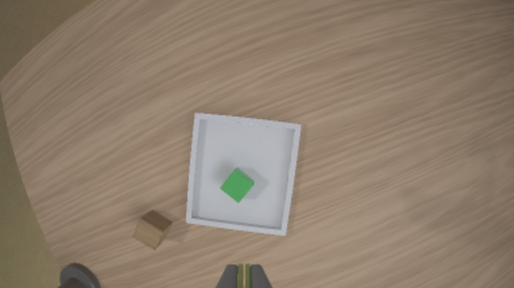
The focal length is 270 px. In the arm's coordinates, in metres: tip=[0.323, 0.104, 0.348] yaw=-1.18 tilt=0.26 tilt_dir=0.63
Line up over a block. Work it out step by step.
Block: at (237, 185)
Spot straight below the gripper: (258, 180)
Offset right in the image ≈ -0.025 m
Offset up in the image ≈ 0.000 m
Image right, in the arm's axes = (cos(yaw), sin(yaw)) = (cos(-1.18), sin(-1.18)) = (0.381, -0.925)
Image up, in the arm's axes = (-sin(yaw), cos(yaw)) = (0.925, 0.381)
Move = offset right × image right + offset up × image up = -0.025 × (0.381, -0.925) + 0.000 × (0.925, 0.381) = (-0.010, 0.023) m
New position = tip + move = (0.323, 0.104) + (-0.010, 0.023) = (0.313, 0.127) m
Distance to move = √((-0.010)² + 0.023²) = 0.025 m
Lined up before the move (within 0.02 m)? 0.025 ≥ 0.02, so no
